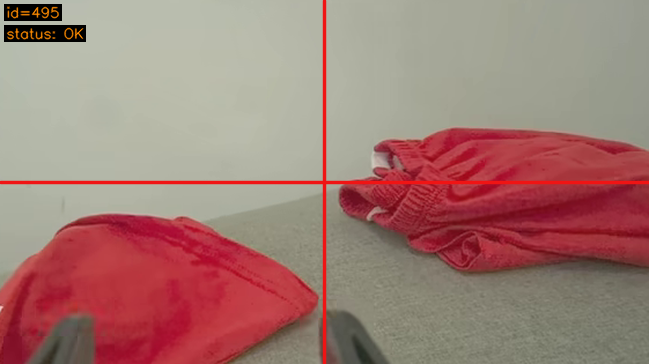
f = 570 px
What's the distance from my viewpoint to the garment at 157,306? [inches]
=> 11.2 in.
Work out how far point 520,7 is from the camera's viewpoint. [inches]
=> 25.5 in.
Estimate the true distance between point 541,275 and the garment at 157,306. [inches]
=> 8.1 in.
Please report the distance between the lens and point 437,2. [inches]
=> 24.9 in.
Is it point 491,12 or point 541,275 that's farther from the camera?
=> Point 491,12.
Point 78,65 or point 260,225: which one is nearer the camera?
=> Point 260,225.
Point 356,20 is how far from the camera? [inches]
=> 24.4 in.
